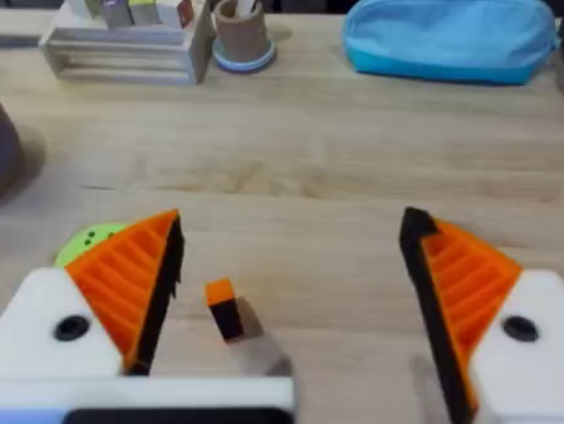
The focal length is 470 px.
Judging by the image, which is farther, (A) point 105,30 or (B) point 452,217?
(A) point 105,30

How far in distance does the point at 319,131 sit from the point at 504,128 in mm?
205

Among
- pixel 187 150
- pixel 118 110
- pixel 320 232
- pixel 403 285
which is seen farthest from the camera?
pixel 118 110

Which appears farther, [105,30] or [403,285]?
[105,30]

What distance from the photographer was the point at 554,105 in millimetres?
532

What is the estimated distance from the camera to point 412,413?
14.39 inches

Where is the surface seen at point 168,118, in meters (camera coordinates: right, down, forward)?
(-0.133, -0.109, 0.544)

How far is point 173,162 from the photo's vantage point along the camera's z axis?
508mm

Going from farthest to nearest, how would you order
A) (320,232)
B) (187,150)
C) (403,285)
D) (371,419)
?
(187,150) → (320,232) → (403,285) → (371,419)

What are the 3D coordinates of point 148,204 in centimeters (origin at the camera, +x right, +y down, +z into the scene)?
(-13.6, -0.8, 47.8)

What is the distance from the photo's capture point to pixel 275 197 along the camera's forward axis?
0.476 meters

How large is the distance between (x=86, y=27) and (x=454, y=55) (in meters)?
0.436

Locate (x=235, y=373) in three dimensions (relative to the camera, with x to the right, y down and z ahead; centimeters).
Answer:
(-3.8, 13.2, 38.6)

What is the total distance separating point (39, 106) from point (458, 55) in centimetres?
49.8

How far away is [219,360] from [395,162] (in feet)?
0.881

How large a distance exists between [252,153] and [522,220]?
0.281 metres

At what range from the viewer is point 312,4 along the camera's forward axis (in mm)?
2099

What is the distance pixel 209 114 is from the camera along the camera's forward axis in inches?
21.41

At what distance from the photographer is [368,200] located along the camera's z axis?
47.1 centimetres

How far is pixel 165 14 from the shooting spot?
54.4 centimetres

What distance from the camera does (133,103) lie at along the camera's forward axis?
0.559 m

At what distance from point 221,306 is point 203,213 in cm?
15.8
